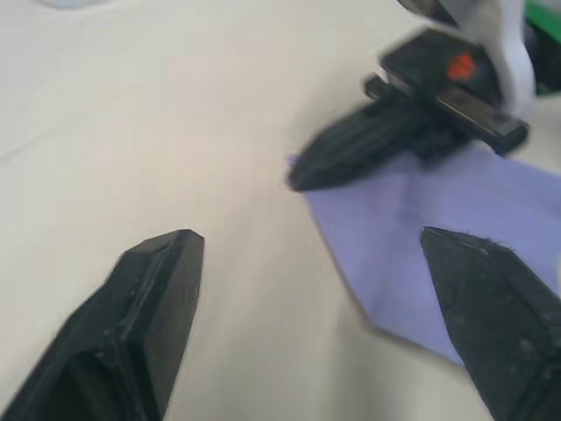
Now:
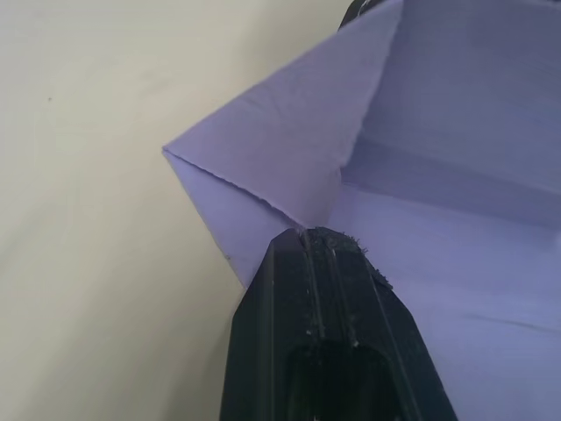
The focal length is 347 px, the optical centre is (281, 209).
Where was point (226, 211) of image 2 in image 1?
[330, 218]
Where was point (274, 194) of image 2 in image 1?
[361, 212]
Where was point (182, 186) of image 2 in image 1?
[304, 200]
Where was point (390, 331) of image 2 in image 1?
on the gripper
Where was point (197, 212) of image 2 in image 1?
[313, 217]
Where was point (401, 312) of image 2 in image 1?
on the gripper
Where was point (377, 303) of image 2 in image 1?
on the gripper
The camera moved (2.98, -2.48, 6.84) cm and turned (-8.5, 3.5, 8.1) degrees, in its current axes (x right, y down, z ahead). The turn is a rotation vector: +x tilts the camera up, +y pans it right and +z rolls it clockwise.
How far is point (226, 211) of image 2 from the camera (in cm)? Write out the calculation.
In image 1: (330, 218)
Lens distortion: small
Corrected for the turn = (330, 218) rotated by (8.5, -3.5, -8.1) degrees = (306, 161)
Disparity in x = 306 - 226 = 80 px
Pixels from centre = 306 - 281 = 25 px
Depth = (focal length · move right - pixels from centre · move ahead) / disparity = (347 · 2.98 - 25 · 6.84) / 80 = (1034.06 - 171) / 80 = 863.06 / 80 = 10.8 cm
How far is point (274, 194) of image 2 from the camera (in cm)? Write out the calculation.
In image 1: (361, 212)
Lens distortion: small
Corrected for the turn = (361, 212) rotated by (8.5, -3.5, -8.1) degrees = (336, 151)
Disparity in x = 336 - 274 = 62 px
Pixels from centre = 336 - 281 = 55 px
Depth = (focal length · move right - pixels from centre · move ahead) / disparity = (347 · 2.98 - 55 · 6.84) / 62 = (1034.06 - 376.2) / 62 = 657.86 / 62 = 10.6 cm
